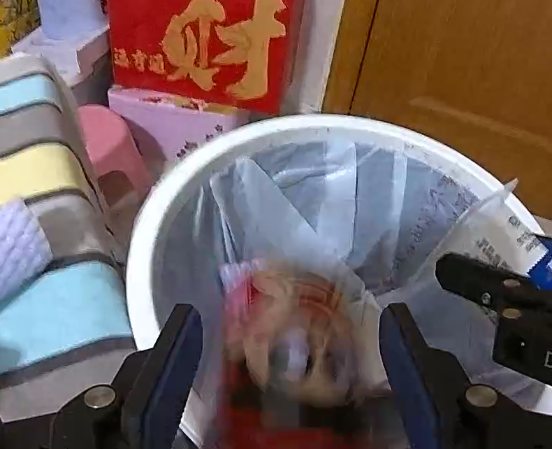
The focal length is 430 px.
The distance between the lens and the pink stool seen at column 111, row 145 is 748 mm.
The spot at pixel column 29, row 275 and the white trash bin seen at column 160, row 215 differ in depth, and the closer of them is the spot at pixel column 29, row 275.
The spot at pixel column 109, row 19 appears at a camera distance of 774 mm.
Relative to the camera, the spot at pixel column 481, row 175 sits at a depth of 262 mm.
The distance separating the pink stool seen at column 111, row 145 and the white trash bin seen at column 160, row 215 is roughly 606 mm.
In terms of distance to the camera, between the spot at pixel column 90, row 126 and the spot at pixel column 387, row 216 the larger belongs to the spot at pixel column 90, row 126.
